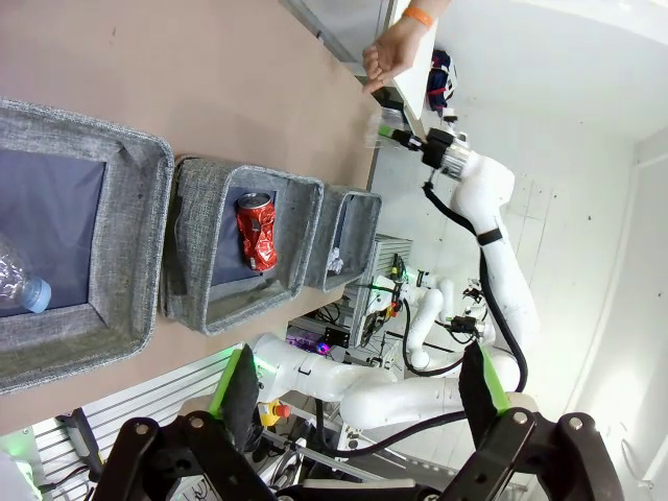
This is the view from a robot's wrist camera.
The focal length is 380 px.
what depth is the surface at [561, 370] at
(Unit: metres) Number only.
3.17
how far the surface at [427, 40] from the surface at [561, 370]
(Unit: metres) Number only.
3.25
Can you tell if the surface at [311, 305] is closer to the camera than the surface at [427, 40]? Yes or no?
Yes.
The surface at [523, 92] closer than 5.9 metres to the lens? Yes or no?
Yes.
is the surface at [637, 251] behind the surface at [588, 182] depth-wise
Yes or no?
No.
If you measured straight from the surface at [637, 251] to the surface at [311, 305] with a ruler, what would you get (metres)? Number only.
3.09
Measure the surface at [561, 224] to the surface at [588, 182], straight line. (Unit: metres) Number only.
0.51
